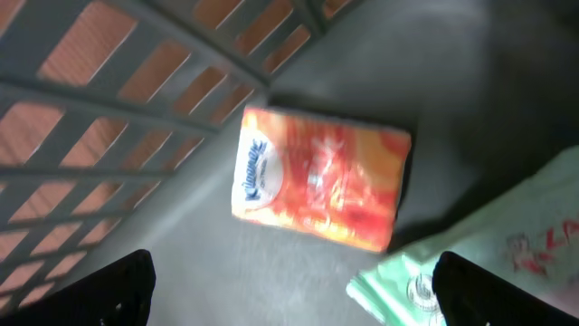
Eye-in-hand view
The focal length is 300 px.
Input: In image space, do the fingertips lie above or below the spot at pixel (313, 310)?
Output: above
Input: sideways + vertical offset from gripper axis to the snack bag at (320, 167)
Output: 1.3 cm to the right, 1.6 cm up
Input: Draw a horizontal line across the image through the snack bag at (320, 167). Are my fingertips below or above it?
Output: below
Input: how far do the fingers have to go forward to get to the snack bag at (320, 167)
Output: about 4.0 cm
